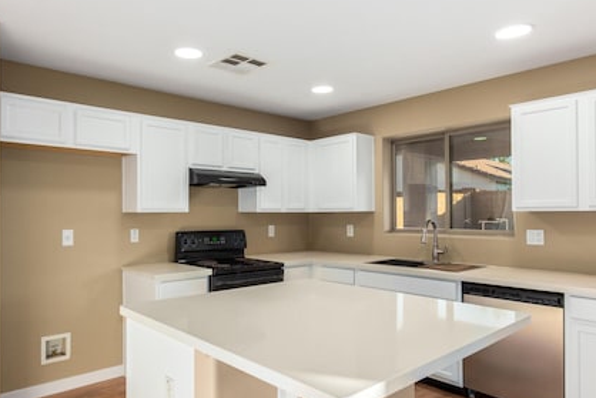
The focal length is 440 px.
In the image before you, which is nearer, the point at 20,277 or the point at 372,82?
the point at 20,277

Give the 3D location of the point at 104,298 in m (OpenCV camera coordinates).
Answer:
(-1.56, 0.81, 3.40)

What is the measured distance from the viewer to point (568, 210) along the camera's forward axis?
3089mm

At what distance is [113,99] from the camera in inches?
137

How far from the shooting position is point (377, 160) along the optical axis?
4498 millimetres

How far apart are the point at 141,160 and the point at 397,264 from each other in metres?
2.36

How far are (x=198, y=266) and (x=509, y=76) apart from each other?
9.41ft

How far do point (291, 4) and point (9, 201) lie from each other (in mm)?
2303

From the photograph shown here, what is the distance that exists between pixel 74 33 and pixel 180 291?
1868mm

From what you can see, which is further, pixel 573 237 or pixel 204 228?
pixel 204 228

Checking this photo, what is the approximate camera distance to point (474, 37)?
112 inches

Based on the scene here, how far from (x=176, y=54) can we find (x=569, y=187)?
274 centimetres

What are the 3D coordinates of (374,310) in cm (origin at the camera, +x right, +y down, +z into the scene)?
(32, 47, 189)

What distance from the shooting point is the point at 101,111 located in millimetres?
3133

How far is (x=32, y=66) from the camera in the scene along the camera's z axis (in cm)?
306

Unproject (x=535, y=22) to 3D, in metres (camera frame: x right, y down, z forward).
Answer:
(1.32, -0.99, 2.66)

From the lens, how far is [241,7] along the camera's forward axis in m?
2.34

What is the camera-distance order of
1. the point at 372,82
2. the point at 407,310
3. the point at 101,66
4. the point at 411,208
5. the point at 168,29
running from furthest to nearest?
the point at 411,208, the point at 372,82, the point at 101,66, the point at 168,29, the point at 407,310

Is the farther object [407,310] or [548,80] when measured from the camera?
[548,80]

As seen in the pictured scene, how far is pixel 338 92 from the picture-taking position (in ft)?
13.1

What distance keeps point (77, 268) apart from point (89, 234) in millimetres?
276

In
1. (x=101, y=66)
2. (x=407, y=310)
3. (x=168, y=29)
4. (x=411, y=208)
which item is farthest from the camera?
(x=411, y=208)

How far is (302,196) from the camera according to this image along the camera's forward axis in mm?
4649
